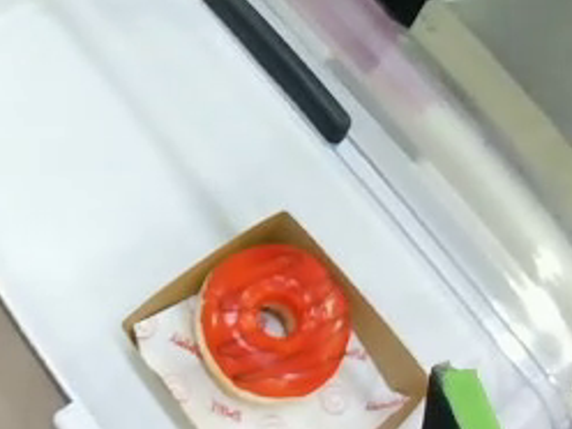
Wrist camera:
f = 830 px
Going straight from the red glazed donut near (257, 363) to the brown box near (390, 356) covers 0.09 m.
From the image, the width of the red glazed donut near (257, 363) is estimated at 0.09 m.
